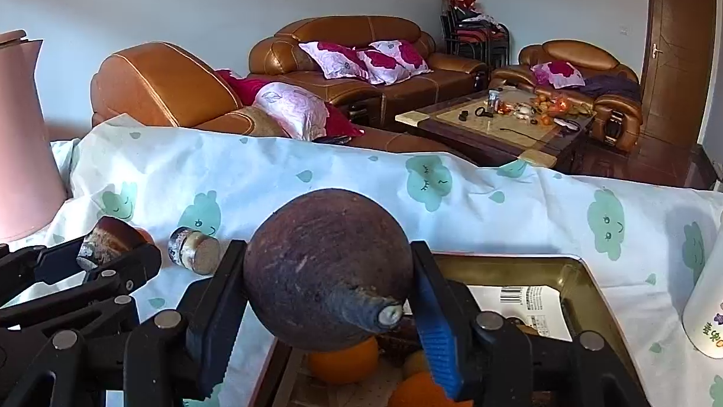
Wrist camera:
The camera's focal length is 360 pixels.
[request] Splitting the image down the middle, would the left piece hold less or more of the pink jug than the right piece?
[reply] More.
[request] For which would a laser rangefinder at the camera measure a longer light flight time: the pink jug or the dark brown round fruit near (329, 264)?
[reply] The pink jug.
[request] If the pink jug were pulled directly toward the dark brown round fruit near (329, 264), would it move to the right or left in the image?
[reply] Right.
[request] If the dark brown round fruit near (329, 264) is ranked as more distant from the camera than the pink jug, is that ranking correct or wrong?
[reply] Wrong.
